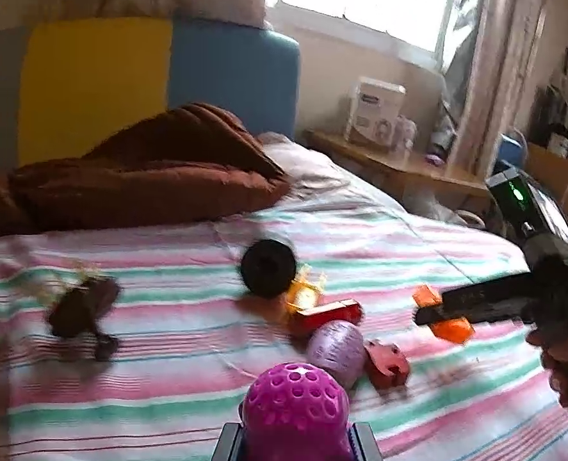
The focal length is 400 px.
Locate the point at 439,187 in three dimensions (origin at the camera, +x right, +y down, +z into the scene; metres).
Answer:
(0.460, -0.147, 1.122)

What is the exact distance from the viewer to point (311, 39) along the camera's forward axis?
4.438 ft

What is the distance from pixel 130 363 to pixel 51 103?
83.0 cm

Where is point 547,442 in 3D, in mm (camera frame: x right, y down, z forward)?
(217, 157, 233)

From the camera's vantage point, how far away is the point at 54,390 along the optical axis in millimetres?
211

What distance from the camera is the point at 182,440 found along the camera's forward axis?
0.20 metres

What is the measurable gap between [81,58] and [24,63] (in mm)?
148

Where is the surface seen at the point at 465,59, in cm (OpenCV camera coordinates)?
(77.1, -80.4, 150.7)

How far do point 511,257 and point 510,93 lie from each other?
1.22 m

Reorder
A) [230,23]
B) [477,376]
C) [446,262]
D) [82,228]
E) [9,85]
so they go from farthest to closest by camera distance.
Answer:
[230,23]
[9,85]
[446,262]
[82,228]
[477,376]

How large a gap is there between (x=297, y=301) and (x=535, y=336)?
0.668ft

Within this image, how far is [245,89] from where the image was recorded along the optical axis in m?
1.02

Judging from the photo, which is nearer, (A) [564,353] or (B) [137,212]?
(A) [564,353]

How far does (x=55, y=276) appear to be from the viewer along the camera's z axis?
0.33 meters

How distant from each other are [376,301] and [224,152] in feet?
1.07

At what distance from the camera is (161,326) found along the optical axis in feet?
0.99

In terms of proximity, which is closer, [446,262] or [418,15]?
[446,262]

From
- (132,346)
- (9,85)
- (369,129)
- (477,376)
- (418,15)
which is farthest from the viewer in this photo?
(418,15)

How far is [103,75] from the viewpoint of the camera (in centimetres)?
85.4

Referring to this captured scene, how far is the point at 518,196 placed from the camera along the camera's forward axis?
9.50 inches

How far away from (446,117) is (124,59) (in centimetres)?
129.7

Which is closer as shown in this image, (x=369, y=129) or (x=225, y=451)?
(x=225, y=451)

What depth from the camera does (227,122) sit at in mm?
628
